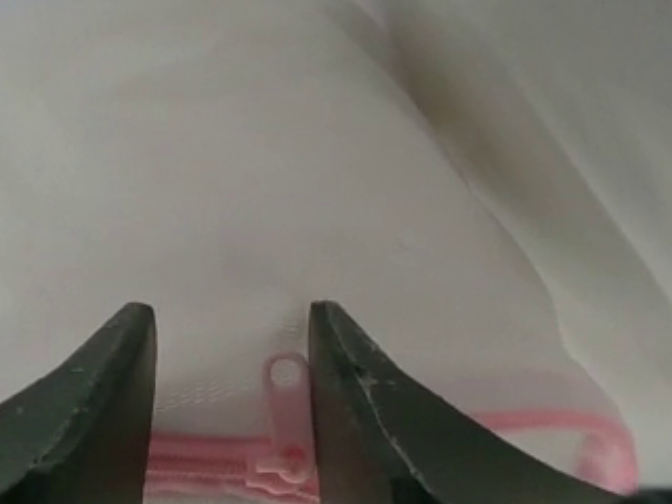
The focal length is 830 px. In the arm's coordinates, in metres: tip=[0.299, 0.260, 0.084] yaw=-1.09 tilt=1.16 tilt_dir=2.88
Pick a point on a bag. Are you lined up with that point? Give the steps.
Bag: at (194, 141)
Where the gripper would land if lowered straight down: (231, 311)
Offset right in the image ≈ -0.030 m
Offset up in the image ≈ -0.024 m (measured parallel to the ground, though from here the point appears above the landing spot)
Image right, in the arm's axes = (cos(yaw), sin(yaw)) = (cos(-1.09), sin(-1.09)) = (0.462, -0.887)
Image up, in the arm's axes = (-sin(yaw), cos(yaw)) = (0.887, 0.462)
Move = offset right × image right + offset up × image up = -0.030 × (0.462, -0.887) + (-0.024) × (0.887, 0.462) = (-0.035, 0.016) m
Target = tip + move = (0.299, 0.260) + (-0.035, 0.016) = (0.264, 0.276) m
Distance to move = √((-0.035)² + 0.016²) = 0.038 m
Lined up (within 0.02 m)? 0.038 ≥ 0.02, so no
